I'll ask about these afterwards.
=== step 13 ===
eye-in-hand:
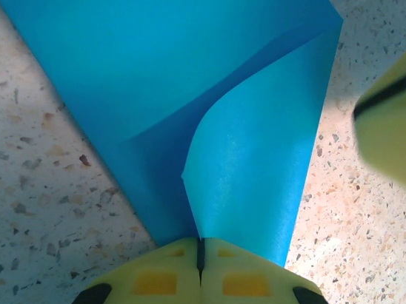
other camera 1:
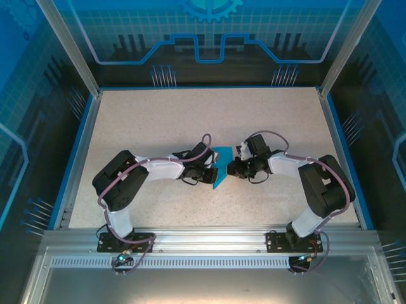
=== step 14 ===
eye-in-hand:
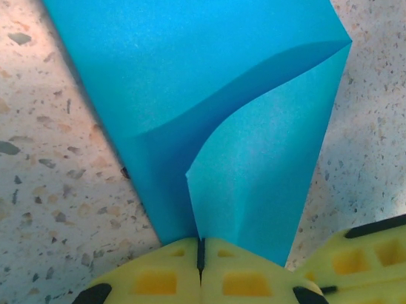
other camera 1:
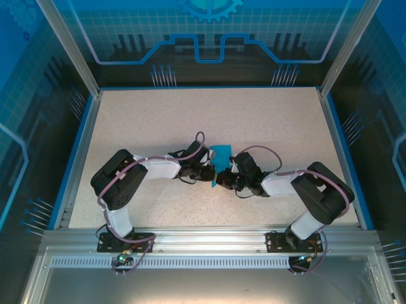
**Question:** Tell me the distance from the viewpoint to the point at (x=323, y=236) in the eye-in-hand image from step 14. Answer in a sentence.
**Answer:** Along the camera's viewing axis, the point at (x=323, y=236) in the eye-in-hand image from step 14 is 12.6 centimeters out.

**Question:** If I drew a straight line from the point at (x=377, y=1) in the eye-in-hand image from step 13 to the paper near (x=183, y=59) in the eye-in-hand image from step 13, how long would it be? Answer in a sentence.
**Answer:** Measured point to point, the point at (x=377, y=1) in the eye-in-hand image from step 13 and the paper near (x=183, y=59) in the eye-in-hand image from step 13 are 9.2 centimeters apart.

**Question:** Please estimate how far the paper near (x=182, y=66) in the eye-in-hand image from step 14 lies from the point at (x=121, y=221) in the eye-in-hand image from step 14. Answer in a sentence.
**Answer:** The straight-line distance between the paper near (x=182, y=66) in the eye-in-hand image from step 14 and the point at (x=121, y=221) in the eye-in-hand image from step 14 is 4.9 centimeters.

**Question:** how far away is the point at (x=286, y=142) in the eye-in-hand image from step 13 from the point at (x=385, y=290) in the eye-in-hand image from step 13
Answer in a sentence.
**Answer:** The direct distance between the point at (x=385, y=290) in the eye-in-hand image from step 13 and the point at (x=286, y=142) in the eye-in-hand image from step 13 works out to 9.5 centimeters.

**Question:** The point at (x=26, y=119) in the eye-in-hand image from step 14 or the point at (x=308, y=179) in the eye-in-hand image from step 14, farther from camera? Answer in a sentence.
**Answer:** Between the point at (x=26, y=119) in the eye-in-hand image from step 14 and the point at (x=308, y=179) in the eye-in-hand image from step 14, the more distant from the lens is the point at (x=308, y=179) in the eye-in-hand image from step 14.

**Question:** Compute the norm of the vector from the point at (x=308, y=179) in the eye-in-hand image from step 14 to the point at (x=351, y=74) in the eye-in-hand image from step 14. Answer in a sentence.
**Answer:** The point at (x=308, y=179) in the eye-in-hand image from step 14 and the point at (x=351, y=74) in the eye-in-hand image from step 14 sit about 5.1 centimeters from each other.

